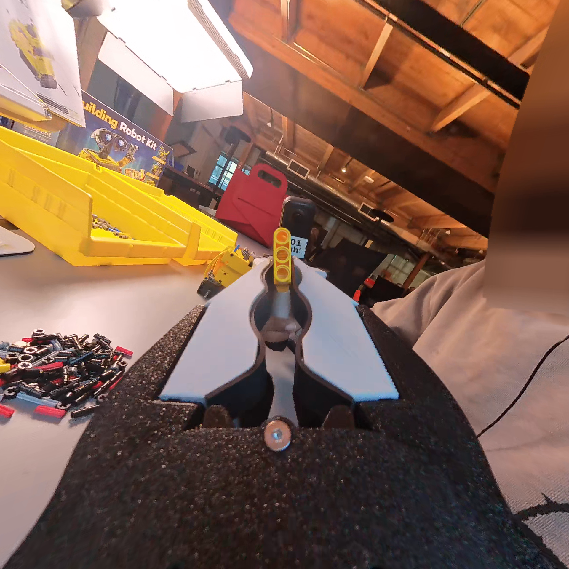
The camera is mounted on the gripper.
Which lies at a shorter distance from the camera: point (191, 305) or point (288, 99)?
point (191, 305)
Out of point (52, 304) and point (339, 390), which is closer in?
point (339, 390)
i need the depth for point (468, 307)
I need it in cm.
29.3
Give me the range from the camera to point (511, 446). I need it in cm.
18.6
